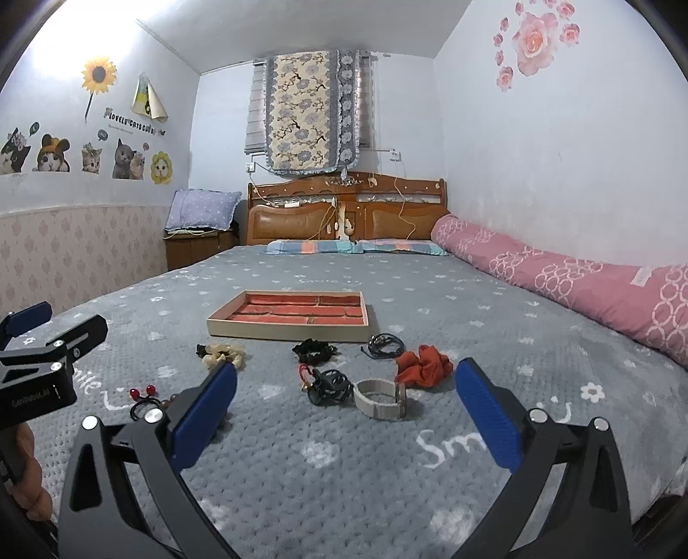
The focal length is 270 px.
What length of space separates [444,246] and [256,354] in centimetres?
167.1

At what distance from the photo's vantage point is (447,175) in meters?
2.124

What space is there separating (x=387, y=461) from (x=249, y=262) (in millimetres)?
1330

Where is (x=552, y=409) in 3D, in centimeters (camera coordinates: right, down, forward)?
(27.0, 16.5, 23.6)

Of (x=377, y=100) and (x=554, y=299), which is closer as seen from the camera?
(x=554, y=299)

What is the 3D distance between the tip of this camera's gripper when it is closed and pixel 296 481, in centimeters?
15.7

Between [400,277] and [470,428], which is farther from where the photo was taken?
[400,277]

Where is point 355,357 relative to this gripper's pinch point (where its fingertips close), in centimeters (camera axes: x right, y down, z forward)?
(1.7, 9.2, 31.2)

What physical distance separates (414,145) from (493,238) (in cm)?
128.5

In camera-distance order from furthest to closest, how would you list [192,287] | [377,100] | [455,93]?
1. [377,100]
2. [455,93]
3. [192,287]

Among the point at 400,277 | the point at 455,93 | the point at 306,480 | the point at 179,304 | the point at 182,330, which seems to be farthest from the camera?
the point at 455,93

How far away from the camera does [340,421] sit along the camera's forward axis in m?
0.275

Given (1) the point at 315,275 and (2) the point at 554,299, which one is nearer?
(2) the point at 554,299

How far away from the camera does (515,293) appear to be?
796 mm

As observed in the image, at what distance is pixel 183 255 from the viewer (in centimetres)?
195.8

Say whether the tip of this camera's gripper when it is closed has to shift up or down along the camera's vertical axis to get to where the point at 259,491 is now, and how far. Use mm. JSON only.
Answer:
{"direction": "down", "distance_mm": 144}

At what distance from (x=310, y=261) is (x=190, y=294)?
778 mm

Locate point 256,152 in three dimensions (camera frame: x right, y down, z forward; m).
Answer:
(-0.811, -1.196, 2.146)

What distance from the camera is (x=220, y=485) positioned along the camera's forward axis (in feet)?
0.546

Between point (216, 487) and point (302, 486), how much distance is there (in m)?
0.080

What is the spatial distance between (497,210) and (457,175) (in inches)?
26.98

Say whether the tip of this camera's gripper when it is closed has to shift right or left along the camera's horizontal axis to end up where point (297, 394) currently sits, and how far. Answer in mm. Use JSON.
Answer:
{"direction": "left", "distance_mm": 64}

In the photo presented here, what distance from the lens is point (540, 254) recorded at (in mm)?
892

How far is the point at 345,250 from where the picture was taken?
1.773 meters

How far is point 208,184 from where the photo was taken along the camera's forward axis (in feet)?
7.297

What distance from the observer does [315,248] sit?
5.841 feet

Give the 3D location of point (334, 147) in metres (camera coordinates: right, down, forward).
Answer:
(-0.087, -1.163, 2.074)
